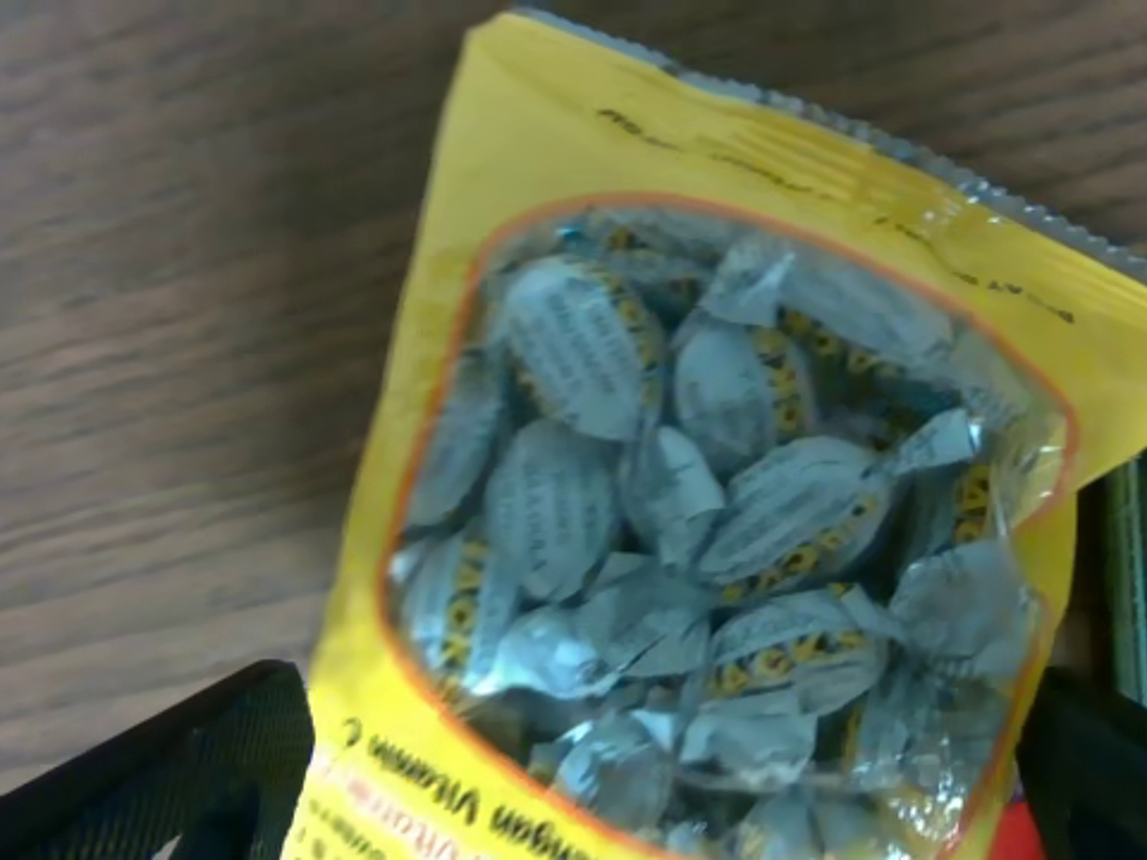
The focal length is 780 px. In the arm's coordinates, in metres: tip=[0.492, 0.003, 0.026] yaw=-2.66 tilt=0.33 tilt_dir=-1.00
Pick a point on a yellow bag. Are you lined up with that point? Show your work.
Yellow bag: pixel (722, 478)
Where the gripper would land: (650, 690)
Offset right in the image: about 0.009 m
Offset up in the image: about 0.027 m
Image right, in the arm's axes = (cos(yaw), sin(yaw)) = (cos(-2.66), sin(-2.66)) = (-0.886, -0.463)
Image up, in the arm's axes = (-sin(yaw), cos(yaw)) = (0.463, -0.886)
Move = offset right * image right + offset up * image up = 0.009 * (-0.886, -0.463) + 0.027 * (0.463, -0.886) = (0.005, -0.028) m
New position = tip + move = (0.492, 0.003) + (0.005, -0.028) = (0.497, -0.025) m
Distance to move = sqrt(0.005^2 + (-0.028)^2) = 0.028 m
Lined up (within 0.02 m)? 0.028 >= 0.02, so no
